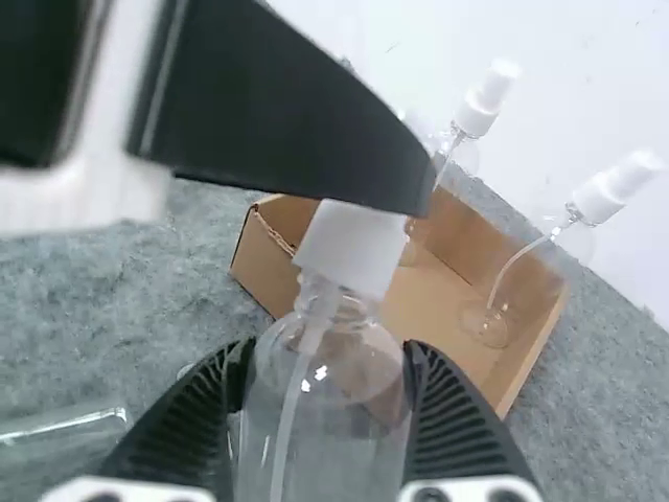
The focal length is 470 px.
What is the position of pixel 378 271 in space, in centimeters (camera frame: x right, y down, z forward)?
(0.9, 0.5, 11.6)

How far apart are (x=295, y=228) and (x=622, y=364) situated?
0.928 ft

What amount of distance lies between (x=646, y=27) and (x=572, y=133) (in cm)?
9.5

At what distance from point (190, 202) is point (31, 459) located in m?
0.176

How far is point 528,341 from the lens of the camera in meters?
0.277

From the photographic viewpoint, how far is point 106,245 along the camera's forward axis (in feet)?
0.866

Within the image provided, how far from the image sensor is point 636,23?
37.8 cm

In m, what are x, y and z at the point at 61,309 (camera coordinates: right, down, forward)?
(-0.136, 0.027, 0.228)

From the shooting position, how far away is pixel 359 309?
4.66 inches

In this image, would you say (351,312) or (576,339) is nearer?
(351,312)

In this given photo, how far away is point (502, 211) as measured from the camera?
0.468m

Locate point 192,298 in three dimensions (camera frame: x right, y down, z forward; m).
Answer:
(-0.084, 0.026, 0.262)

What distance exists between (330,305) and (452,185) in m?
0.230

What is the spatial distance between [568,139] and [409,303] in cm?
23.1

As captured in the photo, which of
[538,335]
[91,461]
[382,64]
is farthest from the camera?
[382,64]

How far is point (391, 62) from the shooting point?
52.0 centimetres

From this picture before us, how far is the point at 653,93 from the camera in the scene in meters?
0.383

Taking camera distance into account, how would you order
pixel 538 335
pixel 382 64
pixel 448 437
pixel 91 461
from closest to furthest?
1. pixel 448 437
2. pixel 91 461
3. pixel 538 335
4. pixel 382 64

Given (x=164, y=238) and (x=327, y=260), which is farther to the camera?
(x=164, y=238)

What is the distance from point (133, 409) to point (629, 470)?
0.972ft

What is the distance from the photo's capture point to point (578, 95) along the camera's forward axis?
16.31 inches

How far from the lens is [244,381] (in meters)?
0.124

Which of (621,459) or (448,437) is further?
(621,459)
